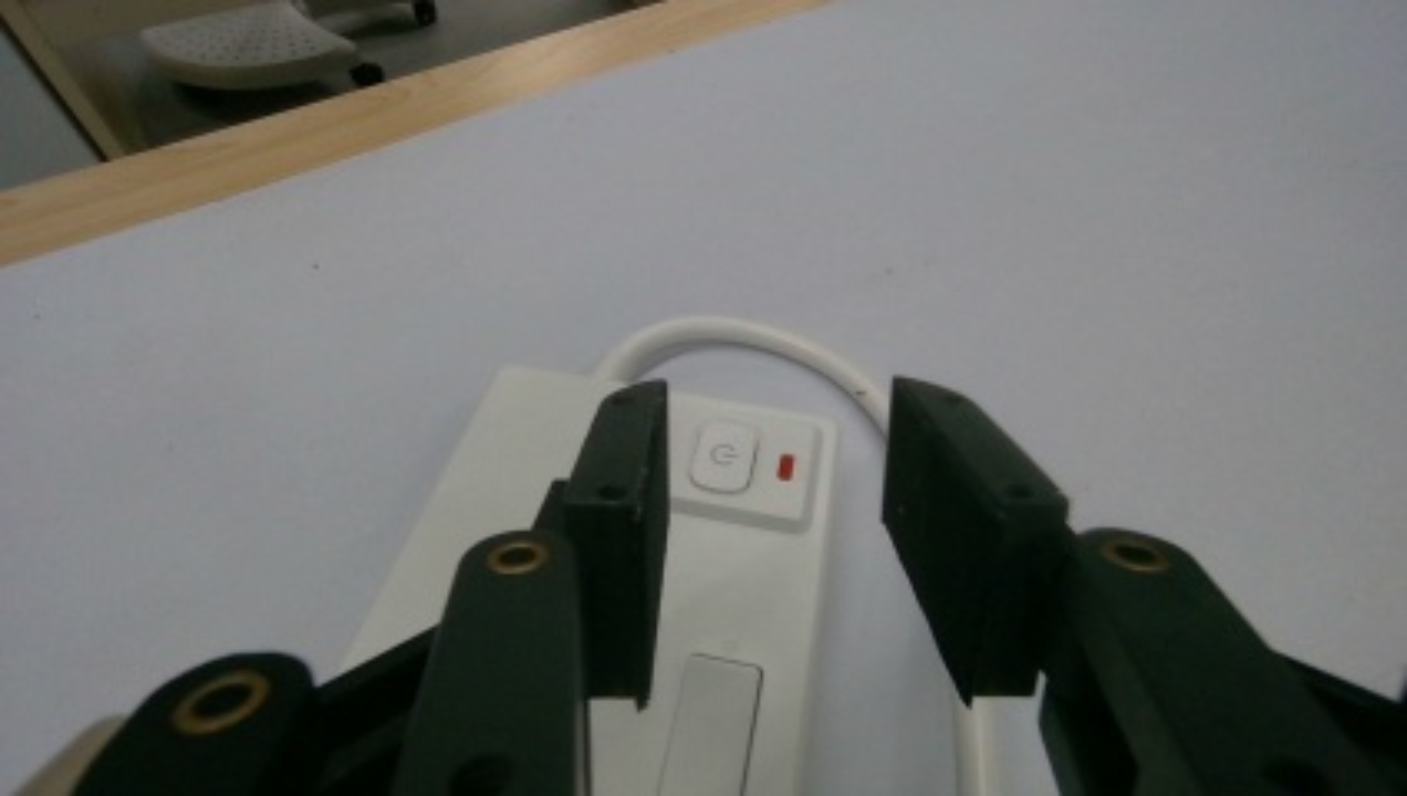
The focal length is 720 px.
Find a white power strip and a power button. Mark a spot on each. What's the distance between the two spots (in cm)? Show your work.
White power strip: pixel (715, 737), depth ≈ 12.4 cm
Power button: pixel (725, 456), depth ≈ 16.1 cm
Offset in the image plane ≈ 4.6 cm
Depth offset = 16.1 - 12.4 = 3.7 cm
Straight-line distance = sqrt(offset in the image plane^2 + depth offset^2) = sqrt(4.6^2 + 3.7^2) = 5.9 cm
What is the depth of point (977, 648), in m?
0.078
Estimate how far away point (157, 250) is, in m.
0.247
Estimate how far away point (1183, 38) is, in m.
0.351
